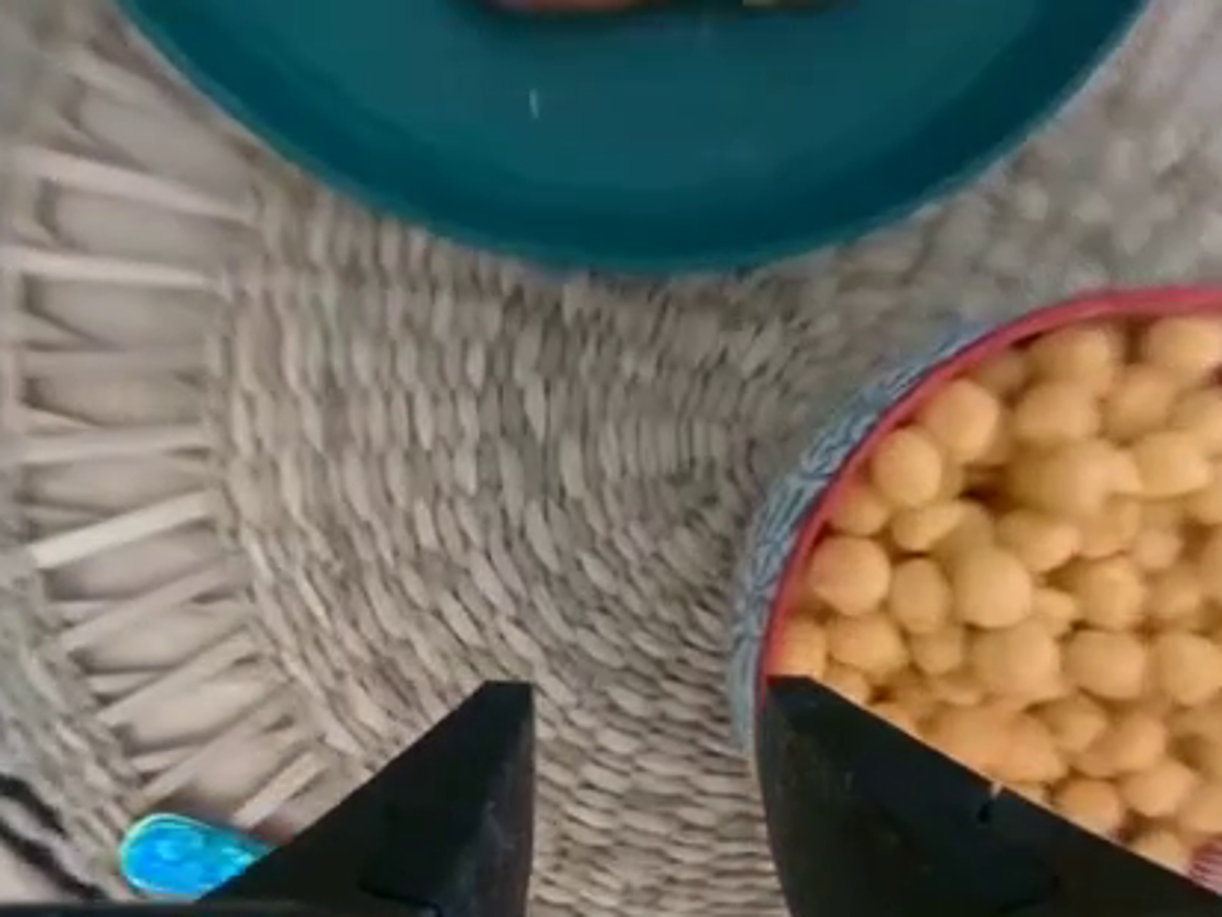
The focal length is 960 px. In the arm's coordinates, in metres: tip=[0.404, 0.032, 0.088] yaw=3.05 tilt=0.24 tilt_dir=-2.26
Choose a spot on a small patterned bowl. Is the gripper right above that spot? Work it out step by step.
Small patterned bowl: pixel (1114, 593)
Going straight down, the gripper lands at: (565, 567)
Offset right in the image ≈ 0.081 m
Offset up in the image ≈ 0.004 m
Image right, in the arm's axes = (cos(yaw), sin(yaw)) = (cos(3.05), sin(3.05)) = (-0.996, 0.091)
Image up, in the arm's axes = (-sin(yaw), cos(yaw)) = (-0.091, -0.996)
Move = offset right × image right + offset up × image up = 0.081 × (-0.996, 0.091) + 0.004 × (-0.091, -0.996) = (-0.081, 0.003) m
New position = tip + move = (0.404, 0.032) + (-0.081, 0.003) = (0.323, 0.035) m
Distance to move = √((-0.081)² + 0.003²) = 0.081 m
Lined up (within 0.02 m)? 0.081 ≥ 0.02, so no
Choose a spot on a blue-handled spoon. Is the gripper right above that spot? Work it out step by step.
Blue-handled spoon: pixel (193, 859)
Going straight down, the gripper lands at: (565, 567)
Offset right in the image ≈ -0.074 m
Offset up in the image ≈ -0.057 m
Image right, in the arm's axes = (cos(yaw), sin(yaw)) = (cos(3.05), sin(3.05)) = (-0.996, 0.091)
Image up, in the arm's axes = (-sin(yaw), cos(yaw)) = (-0.091, -0.996)
Move = offset right × image right + offset up × image up = -0.074 × (-0.996, 0.091) + (-0.057) × (-0.091, -0.996) = (0.079, 0.050) m
New position = tip + move = (0.404, 0.032) + (0.079, 0.050) = (0.483, 0.082) m
Distance to move = √(0.079² + 0.050²) = 0.093 m
Lined up (within 0.02 m)? 0.093 ≥ 0.02, so no
